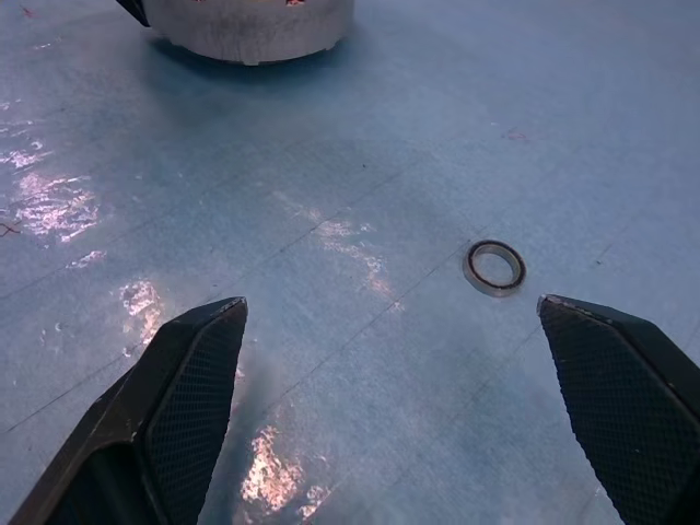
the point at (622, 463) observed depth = 7.2 centimetres
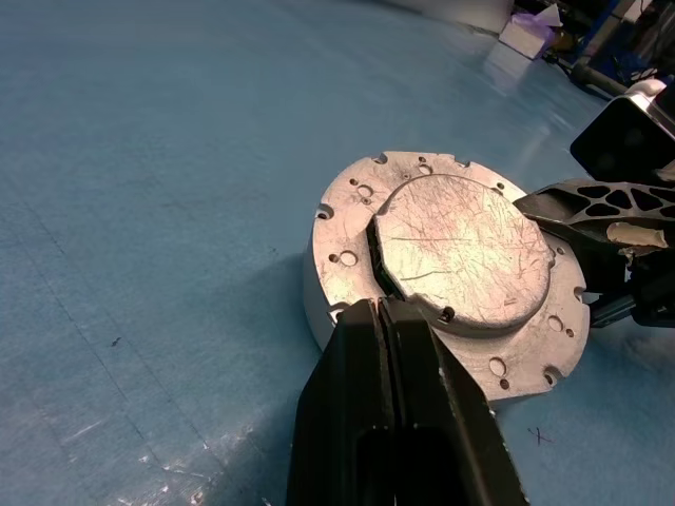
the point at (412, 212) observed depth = 12.4 centimetres
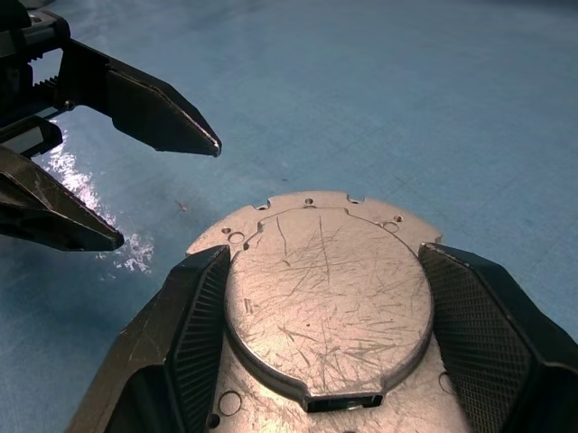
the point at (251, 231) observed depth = 11.4 centimetres
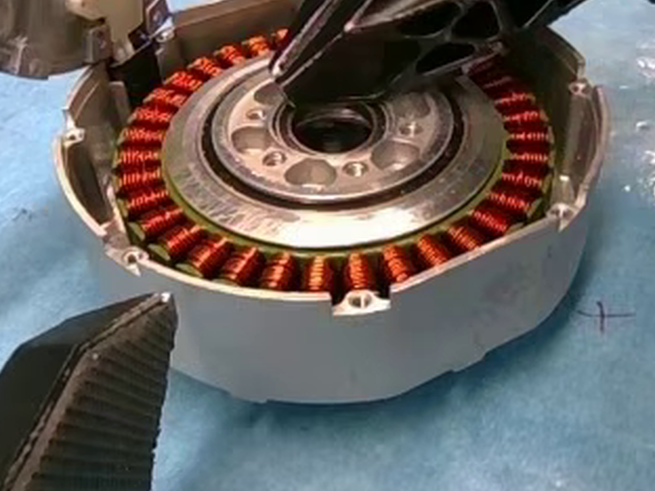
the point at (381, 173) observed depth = 13.0 centimetres
